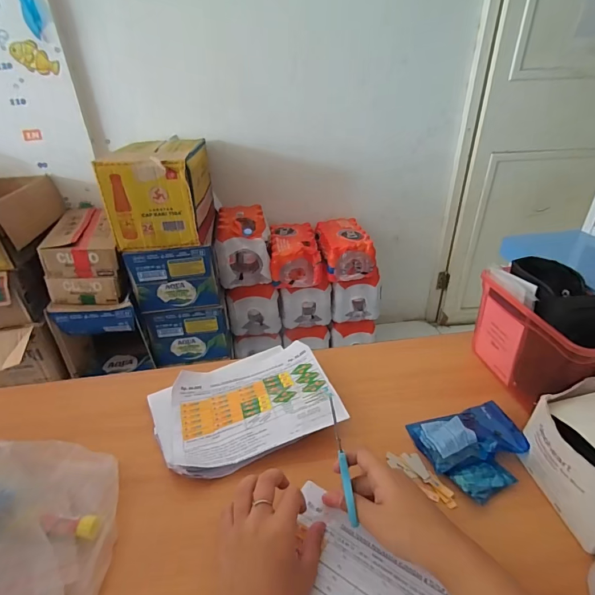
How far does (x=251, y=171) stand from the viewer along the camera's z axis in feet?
5.353

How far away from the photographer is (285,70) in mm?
1504

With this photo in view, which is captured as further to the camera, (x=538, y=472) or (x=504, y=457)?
(x=504, y=457)

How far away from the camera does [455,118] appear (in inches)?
58.77

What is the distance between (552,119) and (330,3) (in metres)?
0.966

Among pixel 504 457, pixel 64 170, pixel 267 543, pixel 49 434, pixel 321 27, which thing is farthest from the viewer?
pixel 321 27

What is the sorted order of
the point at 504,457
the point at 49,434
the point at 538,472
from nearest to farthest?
the point at 538,472
the point at 504,457
the point at 49,434

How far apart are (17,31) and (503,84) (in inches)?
66.60

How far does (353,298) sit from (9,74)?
4.616 ft

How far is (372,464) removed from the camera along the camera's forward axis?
358 millimetres

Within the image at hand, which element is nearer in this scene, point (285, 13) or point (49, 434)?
point (49, 434)

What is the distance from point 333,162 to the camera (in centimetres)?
166.5

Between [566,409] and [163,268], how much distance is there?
1.076 metres

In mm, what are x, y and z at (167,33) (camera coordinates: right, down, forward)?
(-464, -943, 1299)

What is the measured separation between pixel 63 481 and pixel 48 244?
0.919 metres

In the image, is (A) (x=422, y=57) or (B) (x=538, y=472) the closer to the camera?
(B) (x=538, y=472)

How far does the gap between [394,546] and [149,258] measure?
1.044 m

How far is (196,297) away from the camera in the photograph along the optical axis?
1231 mm

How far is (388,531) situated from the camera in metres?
0.323

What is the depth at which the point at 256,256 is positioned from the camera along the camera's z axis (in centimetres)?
131.1

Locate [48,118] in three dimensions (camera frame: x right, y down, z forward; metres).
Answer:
(-0.864, -0.621, 1.261)

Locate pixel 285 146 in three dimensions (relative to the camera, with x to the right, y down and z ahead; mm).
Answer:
(-55, -678, 1626)

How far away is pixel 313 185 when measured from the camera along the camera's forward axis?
170.0cm
